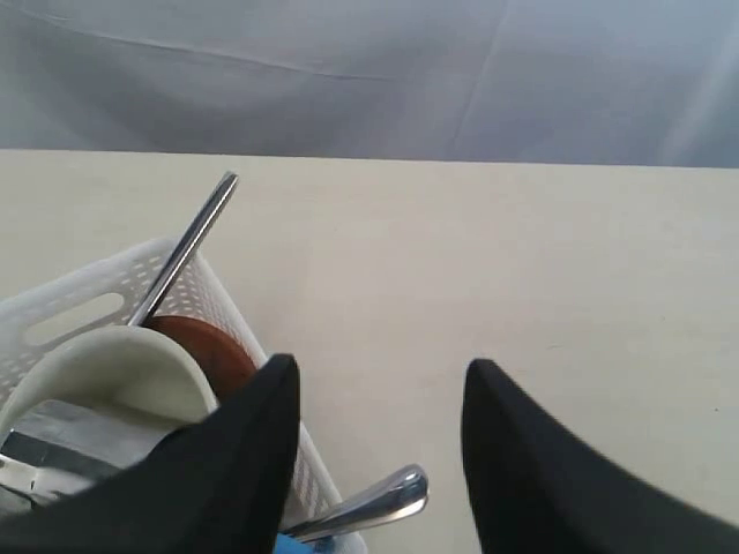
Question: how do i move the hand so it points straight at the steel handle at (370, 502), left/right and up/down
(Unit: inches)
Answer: 0.0 in left, then 3.7 in down

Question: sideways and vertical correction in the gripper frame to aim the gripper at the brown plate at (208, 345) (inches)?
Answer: 3.4 in left, then 3.3 in down

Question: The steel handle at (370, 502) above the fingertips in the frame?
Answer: no

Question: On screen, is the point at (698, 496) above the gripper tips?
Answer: no

